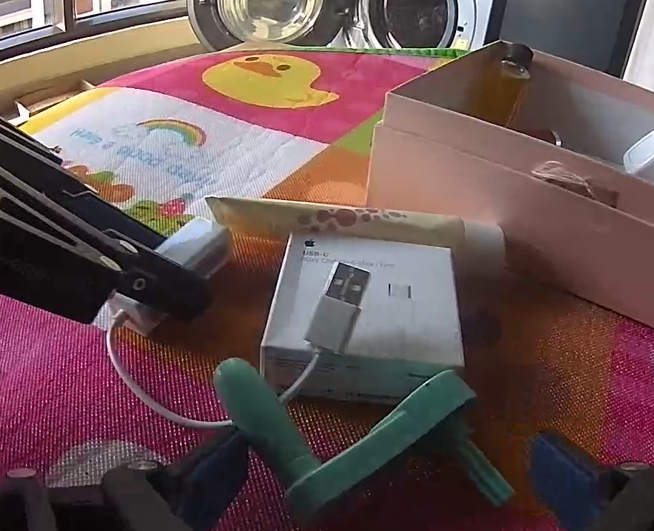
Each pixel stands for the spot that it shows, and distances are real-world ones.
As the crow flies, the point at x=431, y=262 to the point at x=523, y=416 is three inches.
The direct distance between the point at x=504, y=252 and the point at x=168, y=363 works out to six inches.
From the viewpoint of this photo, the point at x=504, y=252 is nine inches away.
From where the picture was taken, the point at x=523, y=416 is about eight inches away.
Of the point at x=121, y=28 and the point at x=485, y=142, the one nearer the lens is the point at x=485, y=142.
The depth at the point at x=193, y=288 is eight inches.
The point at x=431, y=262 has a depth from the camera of nine inches.
